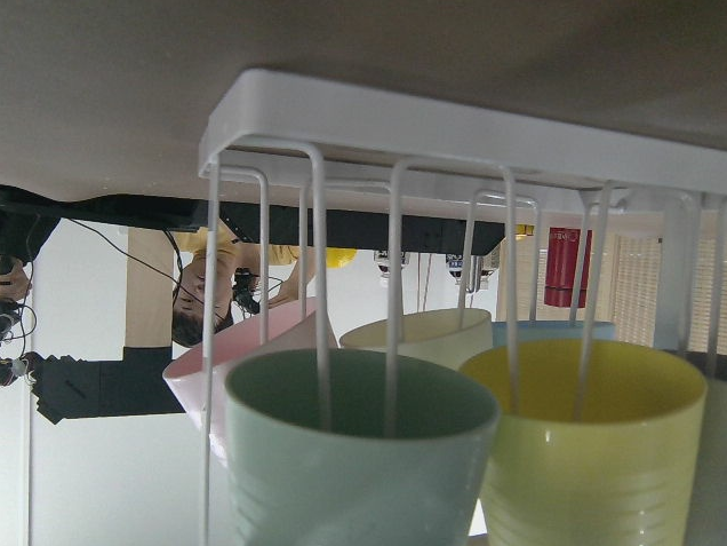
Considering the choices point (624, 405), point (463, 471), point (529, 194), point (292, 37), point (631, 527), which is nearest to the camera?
point (292, 37)

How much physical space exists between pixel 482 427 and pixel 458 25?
88 millimetres

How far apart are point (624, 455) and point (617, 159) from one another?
0.085 m

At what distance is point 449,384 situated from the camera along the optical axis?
0.166m

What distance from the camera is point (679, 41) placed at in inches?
3.62

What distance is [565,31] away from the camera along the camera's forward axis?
91mm

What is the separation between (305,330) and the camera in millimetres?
214

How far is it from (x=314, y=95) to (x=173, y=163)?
0.203m

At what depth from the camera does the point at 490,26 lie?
0.091 meters

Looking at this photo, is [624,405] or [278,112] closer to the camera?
[278,112]

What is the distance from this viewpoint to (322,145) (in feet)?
0.718

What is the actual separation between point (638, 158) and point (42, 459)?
8.967 ft

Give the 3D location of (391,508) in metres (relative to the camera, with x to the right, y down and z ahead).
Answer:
(0.006, 0.052, 0.117)

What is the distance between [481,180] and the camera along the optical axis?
292 millimetres

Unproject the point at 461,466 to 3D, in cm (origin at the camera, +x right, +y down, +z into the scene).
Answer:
(2.3, 4.5, 12.4)

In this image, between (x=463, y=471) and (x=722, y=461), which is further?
(x=722, y=461)

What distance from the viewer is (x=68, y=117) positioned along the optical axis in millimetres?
190

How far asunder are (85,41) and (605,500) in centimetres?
17.0

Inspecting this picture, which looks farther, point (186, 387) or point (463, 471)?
point (186, 387)

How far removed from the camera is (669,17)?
83 mm

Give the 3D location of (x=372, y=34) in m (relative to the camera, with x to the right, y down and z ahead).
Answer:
(0.002, -0.044, 0.098)

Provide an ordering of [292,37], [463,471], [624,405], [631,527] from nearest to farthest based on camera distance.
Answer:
[292,37] < [463,471] < [631,527] < [624,405]

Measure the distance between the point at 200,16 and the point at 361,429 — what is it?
12.9 centimetres
